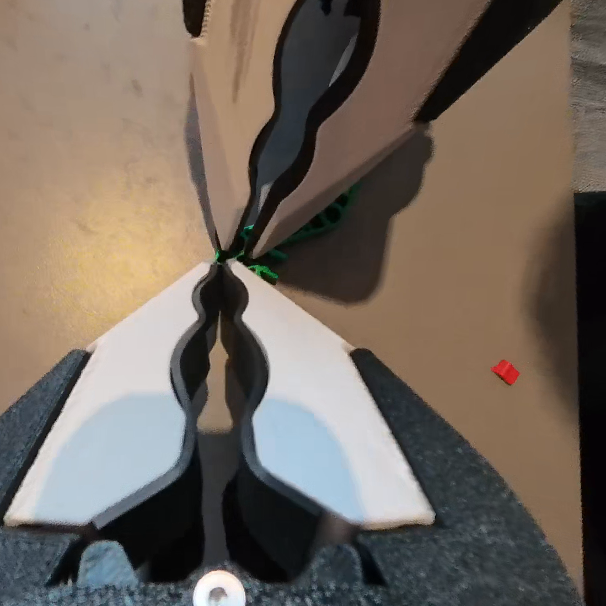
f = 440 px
what depth is pixel (197, 288) at
Measure in metres. Answer: 0.114
How far into the scene is pixel (553, 537), counting from the camera? Measure in metres. Answer: 0.184
How far is pixel (561, 489) from pixel (197, 288)? Measure in metres. Answer: 0.163
How far away from the viewer does pixel (119, 196) sit? Measure in metres. Answer: 0.151
Less than 0.4 metres between the lens and pixel (457, 228)? Answer: Yes
